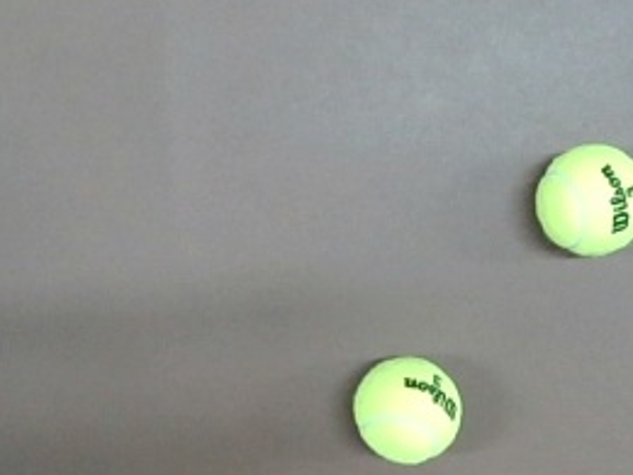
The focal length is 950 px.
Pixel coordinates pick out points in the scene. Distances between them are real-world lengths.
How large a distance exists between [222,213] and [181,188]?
31 millimetres

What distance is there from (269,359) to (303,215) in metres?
0.10

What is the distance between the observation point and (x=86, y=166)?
2.080 feet

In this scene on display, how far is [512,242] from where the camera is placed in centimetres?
62.2

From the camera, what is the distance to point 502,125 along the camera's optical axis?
24.28 inches

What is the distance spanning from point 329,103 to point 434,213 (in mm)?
98

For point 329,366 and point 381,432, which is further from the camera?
point 329,366

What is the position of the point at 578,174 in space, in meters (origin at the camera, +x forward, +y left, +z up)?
(0.564, -0.157, 0.037)

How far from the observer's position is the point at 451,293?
2.058ft

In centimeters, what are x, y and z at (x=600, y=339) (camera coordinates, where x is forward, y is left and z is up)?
(62.4, -19.1, -6.9)

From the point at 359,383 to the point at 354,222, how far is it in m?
0.11

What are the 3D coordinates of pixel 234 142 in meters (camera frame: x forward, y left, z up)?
(0.627, 0.053, 0.061)

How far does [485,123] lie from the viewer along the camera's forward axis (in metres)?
0.62

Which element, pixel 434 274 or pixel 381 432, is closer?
pixel 381 432

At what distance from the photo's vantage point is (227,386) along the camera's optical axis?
64.1 centimetres

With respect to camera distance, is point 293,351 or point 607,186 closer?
point 607,186

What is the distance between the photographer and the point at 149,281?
2.092 feet

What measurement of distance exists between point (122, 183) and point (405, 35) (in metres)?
0.21

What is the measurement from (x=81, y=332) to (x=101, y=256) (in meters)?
0.05

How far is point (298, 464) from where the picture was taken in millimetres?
642

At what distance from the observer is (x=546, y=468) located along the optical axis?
633mm
